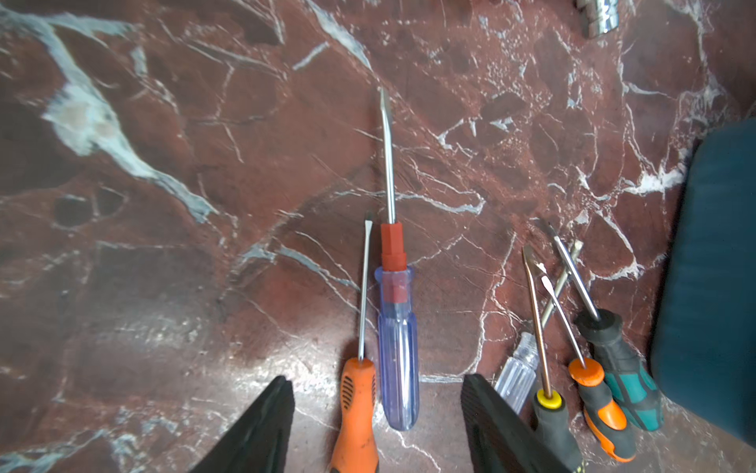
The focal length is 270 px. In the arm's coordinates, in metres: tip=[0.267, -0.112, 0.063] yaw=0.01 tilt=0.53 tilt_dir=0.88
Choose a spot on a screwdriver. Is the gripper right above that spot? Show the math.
Screwdriver: at (397, 322)
Spot straight below the gripper: (343, 328)
Gap right in the image ≈ 0.025 m
Gap up in the image ≈ 0.005 m
Image right, in the arm's axes = (cos(yaw), sin(yaw)) = (cos(0.01), sin(0.01)) = (1.000, 0.010)
Image up, in the arm's axes = (-sin(yaw), cos(yaw)) = (-0.010, 1.000)
Move = gap right × image right + gap up × image up = 0.025 × (1.000, 0.010) + 0.005 × (-0.010, 1.000) = (0.025, 0.005) m
Target = tip + move = (0.267, -0.112) + (0.025, 0.005) = (0.292, -0.107) m
Length of the move = √(0.025² + 0.005²) = 0.025 m
Lined up (within 0.02 m)? 0.025 ≥ 0.02, so no
